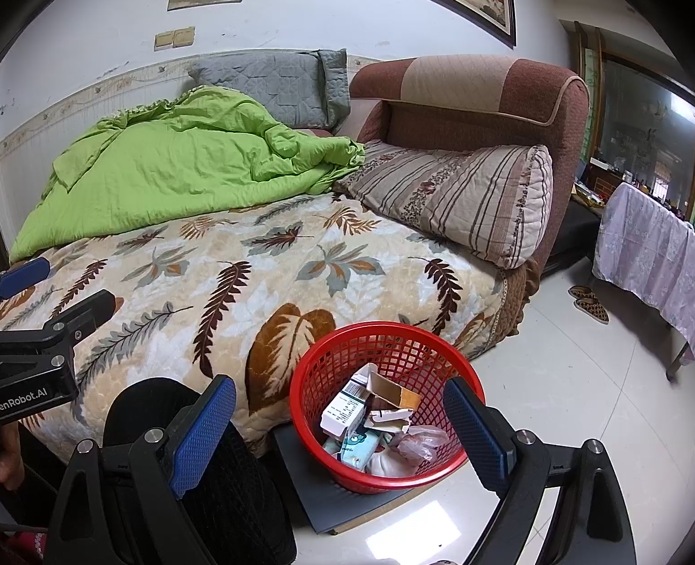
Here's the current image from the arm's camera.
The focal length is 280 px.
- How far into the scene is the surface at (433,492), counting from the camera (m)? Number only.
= 0.495
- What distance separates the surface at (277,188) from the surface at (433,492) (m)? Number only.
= 0.913
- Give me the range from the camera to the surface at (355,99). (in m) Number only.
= 1.018
